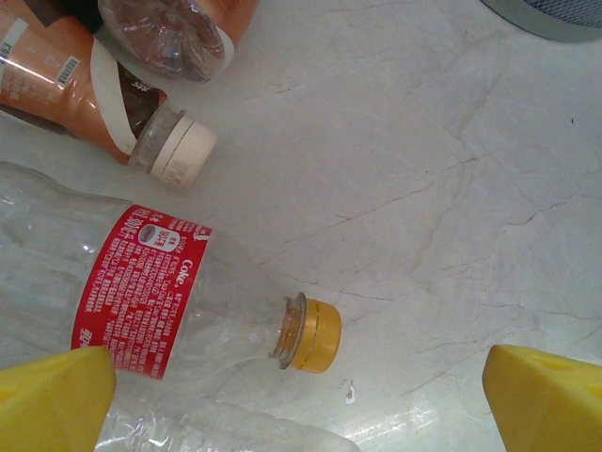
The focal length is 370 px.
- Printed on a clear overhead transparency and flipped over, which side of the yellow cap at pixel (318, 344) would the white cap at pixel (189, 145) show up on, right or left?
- right
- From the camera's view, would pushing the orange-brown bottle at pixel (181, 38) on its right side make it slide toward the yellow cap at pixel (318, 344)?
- no
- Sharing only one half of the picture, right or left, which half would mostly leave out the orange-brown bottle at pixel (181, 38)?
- right
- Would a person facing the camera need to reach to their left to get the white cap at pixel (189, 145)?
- no
